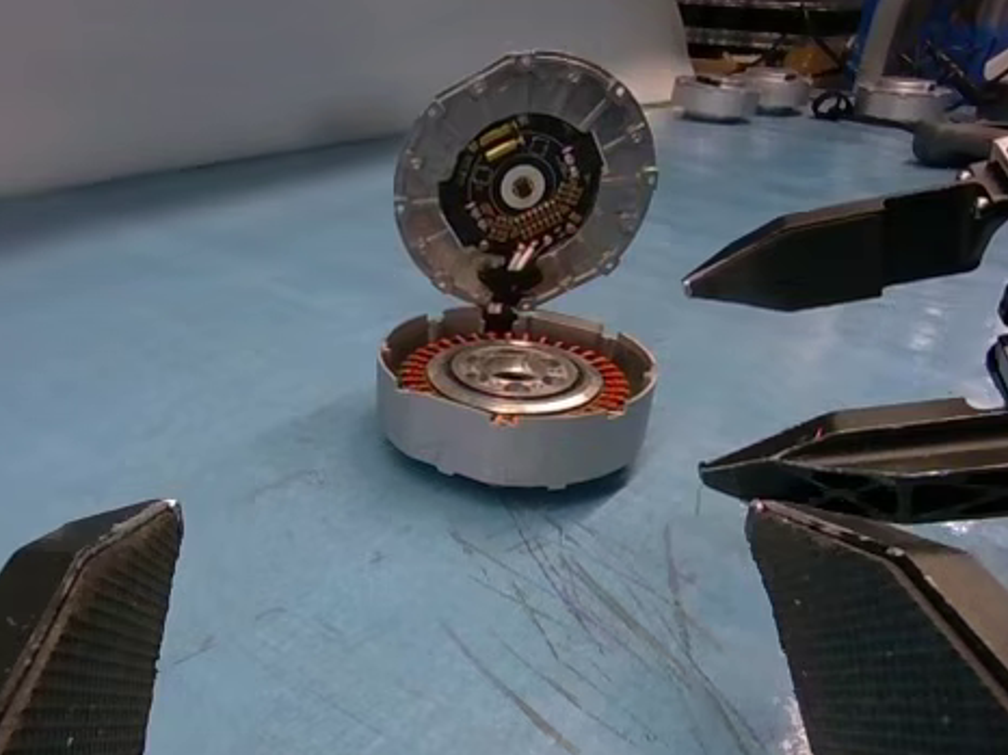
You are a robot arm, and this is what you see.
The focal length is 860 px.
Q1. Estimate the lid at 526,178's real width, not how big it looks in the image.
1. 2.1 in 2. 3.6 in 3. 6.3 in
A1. 2

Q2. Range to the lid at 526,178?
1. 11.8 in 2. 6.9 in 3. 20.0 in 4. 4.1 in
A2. 1

